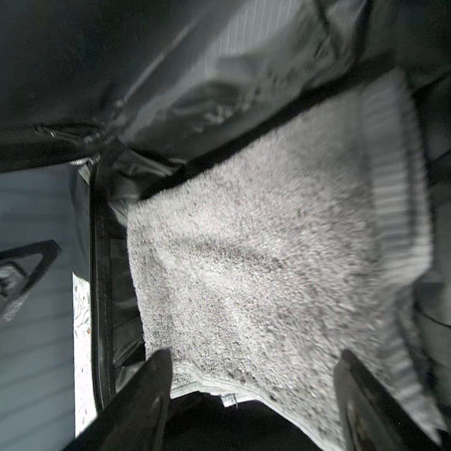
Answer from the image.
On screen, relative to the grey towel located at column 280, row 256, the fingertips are lower.
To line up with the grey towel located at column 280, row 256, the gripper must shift right.
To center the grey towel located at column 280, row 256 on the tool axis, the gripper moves 0.9 inches right and 0.9 inches down.
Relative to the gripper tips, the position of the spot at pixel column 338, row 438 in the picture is lower.
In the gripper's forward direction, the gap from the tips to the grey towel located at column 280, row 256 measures 3.9 inches.
